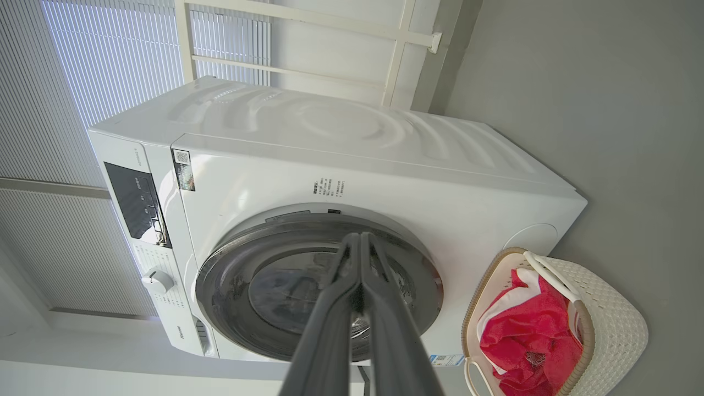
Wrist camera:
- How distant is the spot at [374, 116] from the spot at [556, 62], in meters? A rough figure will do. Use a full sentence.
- In the real scene, the spot at [556, 62] and the spot at [374, 116] are separated by 0.40 m, point to point.
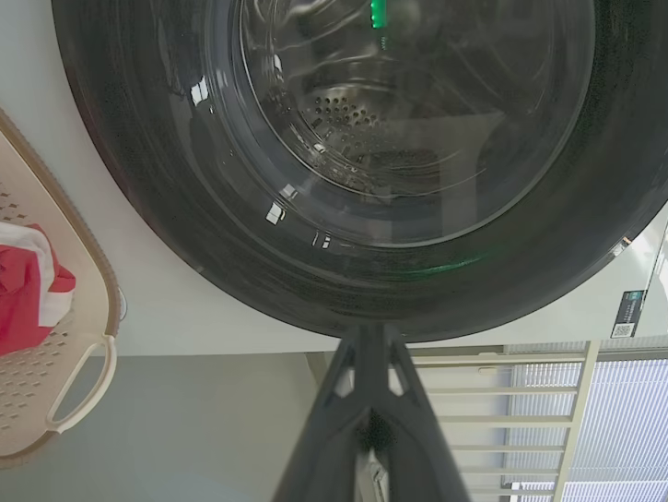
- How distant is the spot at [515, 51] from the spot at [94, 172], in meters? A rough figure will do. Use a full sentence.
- In the real scene, the spot at [94, 172] and the spot at [515, 51] are separated by 0.42 m, point to point.
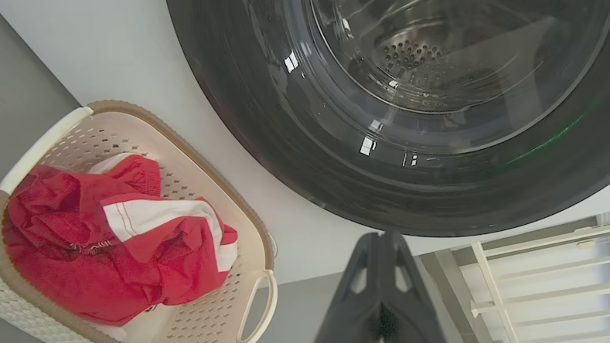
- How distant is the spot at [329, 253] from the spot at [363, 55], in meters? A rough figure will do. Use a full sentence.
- In the real scene, the spot at [363, 55] and the spot at [329, 253] are separated by 0.28 m, point to point.
